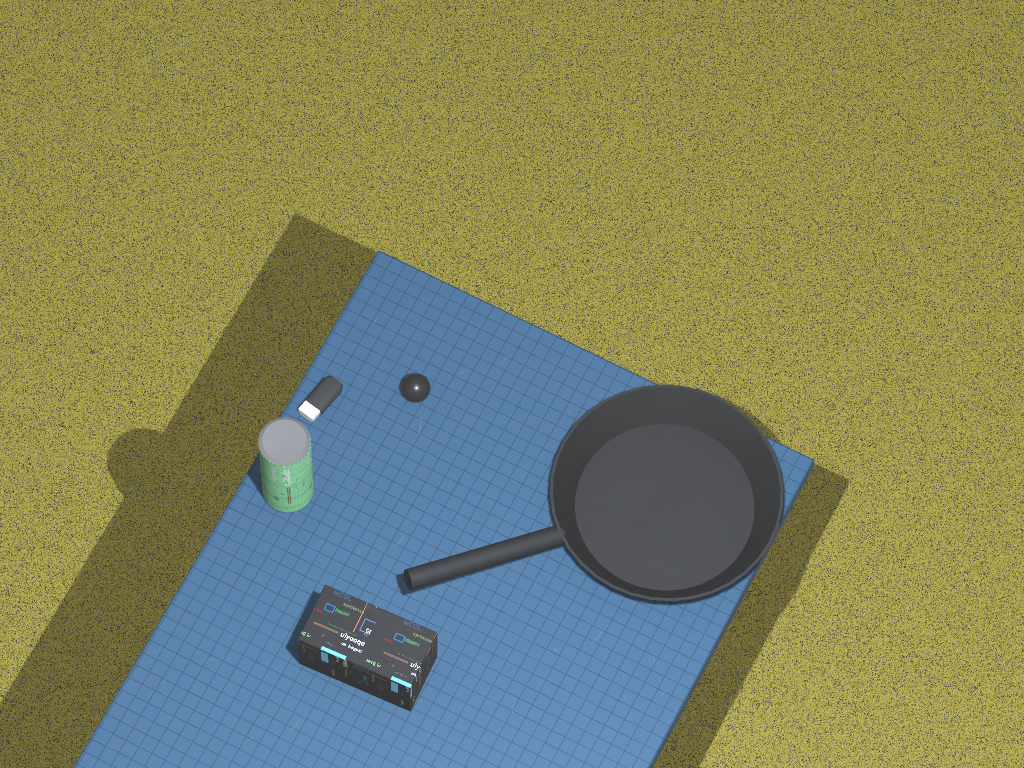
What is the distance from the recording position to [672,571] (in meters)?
4.626

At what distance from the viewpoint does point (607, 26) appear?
5774 millimetres

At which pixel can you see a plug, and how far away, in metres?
(321, 398), 4.685 metres

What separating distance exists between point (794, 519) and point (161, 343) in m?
0.814

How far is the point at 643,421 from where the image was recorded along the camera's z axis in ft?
15.375

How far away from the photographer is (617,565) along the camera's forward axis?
15.181ft

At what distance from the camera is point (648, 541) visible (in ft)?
15.217

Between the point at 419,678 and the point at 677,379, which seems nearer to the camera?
the point at 419,678

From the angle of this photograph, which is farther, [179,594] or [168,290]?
[168,290]

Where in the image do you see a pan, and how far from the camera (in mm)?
[651, 498], 4657 mm

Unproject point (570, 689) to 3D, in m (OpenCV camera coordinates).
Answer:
(0.060, 0.311, 4.577)

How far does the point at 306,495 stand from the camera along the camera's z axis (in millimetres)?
4625

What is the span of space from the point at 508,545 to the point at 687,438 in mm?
240

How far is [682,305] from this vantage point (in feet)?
18.434

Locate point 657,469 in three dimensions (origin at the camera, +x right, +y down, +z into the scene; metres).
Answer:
(0.151, 0.089, 4.670)

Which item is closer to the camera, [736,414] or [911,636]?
[736,414]

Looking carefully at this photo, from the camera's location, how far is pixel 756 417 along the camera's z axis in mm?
5560

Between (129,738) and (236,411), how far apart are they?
1.055 m

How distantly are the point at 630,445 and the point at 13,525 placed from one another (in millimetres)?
1092
